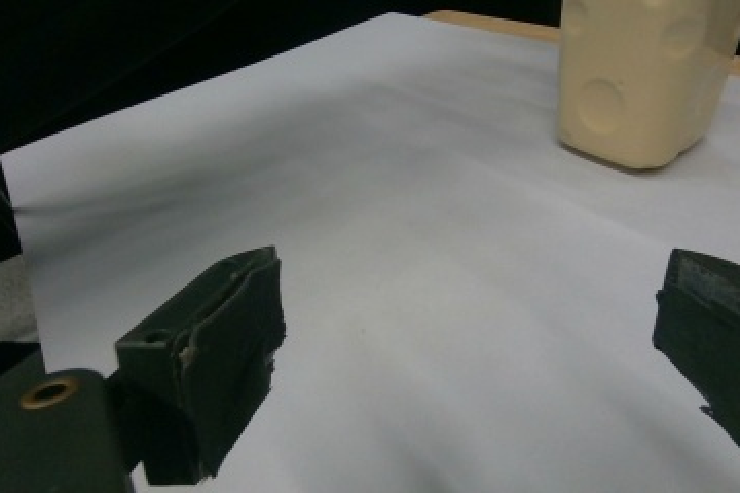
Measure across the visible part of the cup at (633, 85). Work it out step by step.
Real span ≈ 9.8 cm
Edges: (560, 85), (724, 85)
Apparent span = 724 − 560 = 164 px
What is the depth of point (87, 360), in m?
0.232
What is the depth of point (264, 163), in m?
0.360
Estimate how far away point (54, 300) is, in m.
0.271
